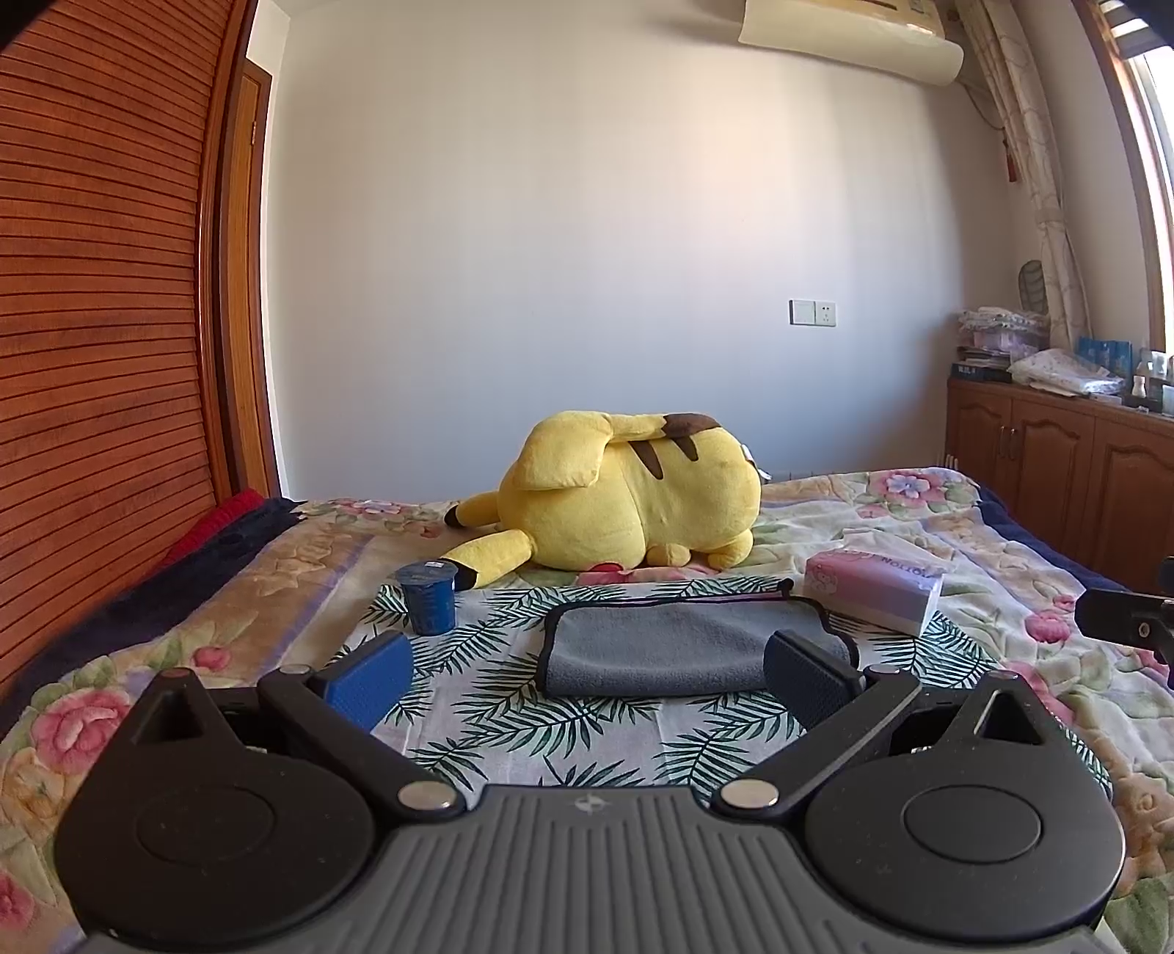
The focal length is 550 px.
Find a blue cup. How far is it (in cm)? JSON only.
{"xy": [428, 599], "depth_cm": 53.8}
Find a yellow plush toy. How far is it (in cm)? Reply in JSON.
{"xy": [632, 500], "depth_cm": 75.3}
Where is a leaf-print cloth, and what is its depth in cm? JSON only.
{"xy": [558, 720], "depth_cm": 41.0}
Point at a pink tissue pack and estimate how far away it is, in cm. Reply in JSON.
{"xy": [874, 588], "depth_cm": 52.4}
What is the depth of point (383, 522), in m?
0.923
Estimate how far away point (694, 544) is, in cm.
76.9
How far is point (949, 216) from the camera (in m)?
1.501
